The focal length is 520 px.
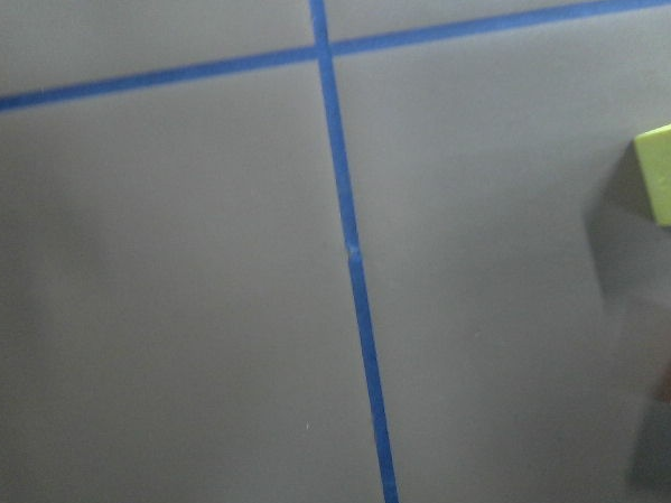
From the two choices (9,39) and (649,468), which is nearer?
(9,39)

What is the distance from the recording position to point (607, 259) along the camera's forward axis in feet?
1.18

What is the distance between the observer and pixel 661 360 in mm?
365

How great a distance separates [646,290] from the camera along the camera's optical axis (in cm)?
36.1

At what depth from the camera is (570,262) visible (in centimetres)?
36.0

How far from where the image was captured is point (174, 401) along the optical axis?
1.194 feet

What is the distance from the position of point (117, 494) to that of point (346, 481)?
6.44 inches

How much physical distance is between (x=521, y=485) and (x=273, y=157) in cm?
28.9

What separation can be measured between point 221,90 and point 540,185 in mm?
226

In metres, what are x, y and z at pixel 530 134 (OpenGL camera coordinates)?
(0.132, 0.079, -0.354)

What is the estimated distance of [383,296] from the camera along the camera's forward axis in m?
0.36

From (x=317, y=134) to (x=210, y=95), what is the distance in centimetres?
7.7

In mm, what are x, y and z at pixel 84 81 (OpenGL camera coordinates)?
(-169, 115, -350)

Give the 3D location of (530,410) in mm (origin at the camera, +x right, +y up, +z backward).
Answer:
(137, -112, -367)

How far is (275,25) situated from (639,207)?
276 mm

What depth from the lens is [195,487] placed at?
0.37 m

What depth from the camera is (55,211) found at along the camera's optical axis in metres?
0.35

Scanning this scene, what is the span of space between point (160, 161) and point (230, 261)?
0.08 m

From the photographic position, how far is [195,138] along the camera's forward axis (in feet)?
1.16

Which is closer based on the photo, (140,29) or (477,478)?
(140,29)
